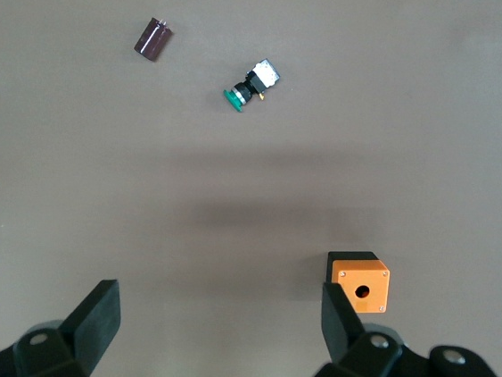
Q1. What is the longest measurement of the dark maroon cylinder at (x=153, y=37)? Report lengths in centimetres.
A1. 5.4 centimetres

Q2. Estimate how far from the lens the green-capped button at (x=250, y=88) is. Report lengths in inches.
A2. 19.4 inches

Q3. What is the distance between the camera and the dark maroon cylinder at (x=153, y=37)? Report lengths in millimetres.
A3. 473 millimetres

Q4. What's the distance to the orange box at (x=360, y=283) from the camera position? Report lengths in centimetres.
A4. 51.3 centimetres

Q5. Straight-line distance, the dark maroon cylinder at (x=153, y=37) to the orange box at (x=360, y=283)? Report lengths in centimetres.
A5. 46.2 centimetres

